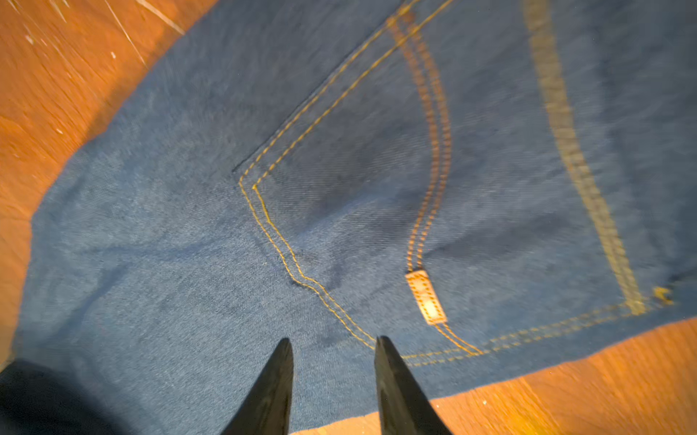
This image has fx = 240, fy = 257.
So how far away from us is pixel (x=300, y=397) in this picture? About 185 mm.
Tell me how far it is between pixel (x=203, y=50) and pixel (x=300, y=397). Straight line: 214 mm.
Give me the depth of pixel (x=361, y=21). About 92 mm from the camera.
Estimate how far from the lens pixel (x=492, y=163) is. Roughly 101 mm from the viewpoint.
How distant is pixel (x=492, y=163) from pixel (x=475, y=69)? Estimated: 35 mm.
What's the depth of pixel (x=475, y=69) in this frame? 92 mm or so.
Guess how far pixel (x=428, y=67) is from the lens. Roughly 94 mm.
